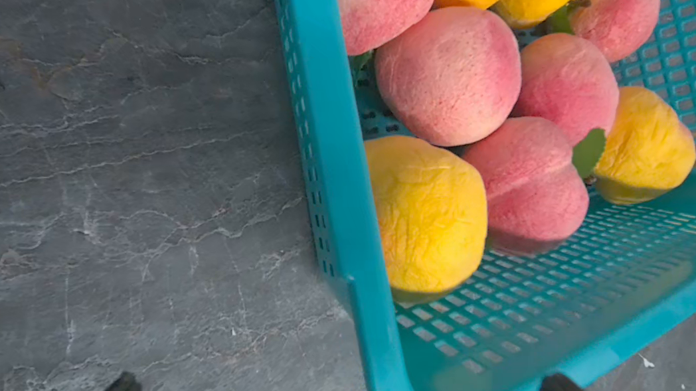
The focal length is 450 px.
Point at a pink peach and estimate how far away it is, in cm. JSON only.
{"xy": [446, 67], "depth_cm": 21.9}
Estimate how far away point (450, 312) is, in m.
0.202
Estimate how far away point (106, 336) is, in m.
0.189
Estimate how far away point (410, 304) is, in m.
0.203
